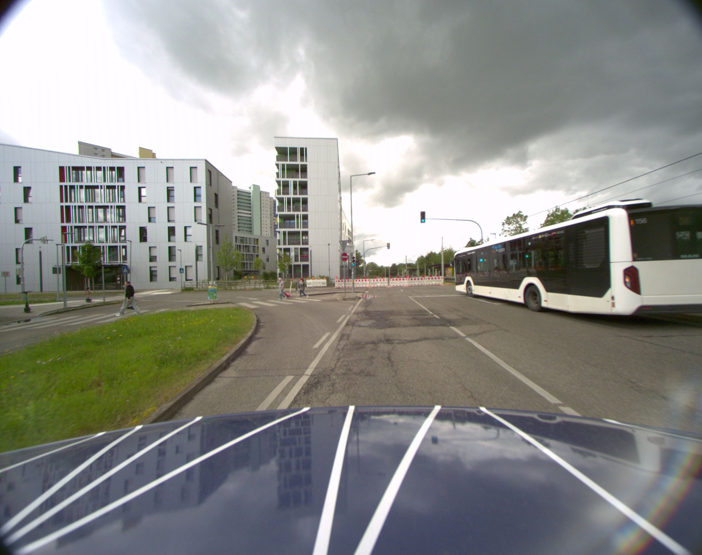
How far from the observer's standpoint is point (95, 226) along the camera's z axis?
3537 centimetres

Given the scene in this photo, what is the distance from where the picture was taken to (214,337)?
21.0 feet

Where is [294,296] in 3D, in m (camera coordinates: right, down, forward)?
(-5.11, 1.63, 21.56)

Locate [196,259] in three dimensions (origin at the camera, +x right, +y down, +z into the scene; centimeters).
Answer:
(-2267, -252, 3616)

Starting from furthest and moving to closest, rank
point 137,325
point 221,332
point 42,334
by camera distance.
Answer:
point 42,334
point 137,325
point 221,332

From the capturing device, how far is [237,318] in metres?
9.43

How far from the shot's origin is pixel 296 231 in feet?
143

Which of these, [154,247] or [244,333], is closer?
[244,333]

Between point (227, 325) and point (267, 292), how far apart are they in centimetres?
2032

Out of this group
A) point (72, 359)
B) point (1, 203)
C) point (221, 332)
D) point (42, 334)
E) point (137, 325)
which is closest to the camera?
point (72, 359)

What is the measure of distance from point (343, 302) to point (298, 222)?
32571 mm

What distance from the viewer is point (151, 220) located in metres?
36.2

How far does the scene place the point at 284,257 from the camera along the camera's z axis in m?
40.0

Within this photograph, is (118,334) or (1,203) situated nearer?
(118,334)

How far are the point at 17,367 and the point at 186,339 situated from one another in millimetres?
2607

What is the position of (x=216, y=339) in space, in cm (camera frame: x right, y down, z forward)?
(-332, 149, 610)

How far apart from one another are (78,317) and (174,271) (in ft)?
81.0

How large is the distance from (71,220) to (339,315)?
153 ft

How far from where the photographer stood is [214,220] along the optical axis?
1496 inches

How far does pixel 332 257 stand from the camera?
4319cm

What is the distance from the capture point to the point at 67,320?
1283 centimetres

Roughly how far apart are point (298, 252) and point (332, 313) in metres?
33.1
